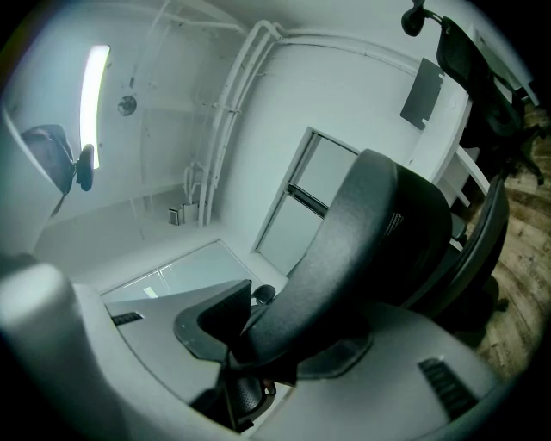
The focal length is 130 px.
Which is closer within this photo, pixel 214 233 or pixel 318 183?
pixel 318 183

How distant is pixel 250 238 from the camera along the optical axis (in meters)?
2.188

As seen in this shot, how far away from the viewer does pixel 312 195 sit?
1568mm

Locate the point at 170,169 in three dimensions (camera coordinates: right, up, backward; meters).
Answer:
(-1.835, 0.871, -1.867)

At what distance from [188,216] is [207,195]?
2.015 ft

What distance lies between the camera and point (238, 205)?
2118mm

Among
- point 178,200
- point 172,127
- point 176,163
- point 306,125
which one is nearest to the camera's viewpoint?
point 306,125

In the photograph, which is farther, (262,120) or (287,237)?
(287,237)

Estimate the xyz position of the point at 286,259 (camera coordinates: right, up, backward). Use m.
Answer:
(0.183, -0.664, -2.047)

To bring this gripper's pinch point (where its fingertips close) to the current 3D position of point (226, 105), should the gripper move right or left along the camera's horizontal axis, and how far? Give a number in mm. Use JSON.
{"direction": "left", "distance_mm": 587}

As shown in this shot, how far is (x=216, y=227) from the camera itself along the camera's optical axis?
2.434 m

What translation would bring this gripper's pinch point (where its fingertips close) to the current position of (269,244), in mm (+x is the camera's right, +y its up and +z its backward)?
(-77, -376, -2049)

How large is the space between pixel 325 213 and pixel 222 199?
5.927 ft

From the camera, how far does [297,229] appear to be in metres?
1.776

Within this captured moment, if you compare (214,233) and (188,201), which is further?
(214,233)

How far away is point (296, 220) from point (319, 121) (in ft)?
3.982

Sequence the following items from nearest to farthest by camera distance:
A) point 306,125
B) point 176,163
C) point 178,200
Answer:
point 306,125
point 176,163
point 178,200

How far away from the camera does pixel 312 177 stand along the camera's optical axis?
59.04 inches

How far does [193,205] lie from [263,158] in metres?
1.538

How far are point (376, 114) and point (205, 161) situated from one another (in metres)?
2.069

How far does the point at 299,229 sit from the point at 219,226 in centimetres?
159.5

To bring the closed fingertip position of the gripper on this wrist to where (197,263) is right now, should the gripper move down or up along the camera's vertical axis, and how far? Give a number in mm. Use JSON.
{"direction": "down", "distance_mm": 648}

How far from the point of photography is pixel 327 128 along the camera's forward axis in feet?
3.542

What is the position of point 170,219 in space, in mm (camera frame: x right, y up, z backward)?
(-1891, -12, -2011)

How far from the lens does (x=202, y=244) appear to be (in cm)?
206.6

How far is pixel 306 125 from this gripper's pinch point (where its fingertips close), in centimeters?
152.9

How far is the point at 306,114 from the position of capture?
1.135 m
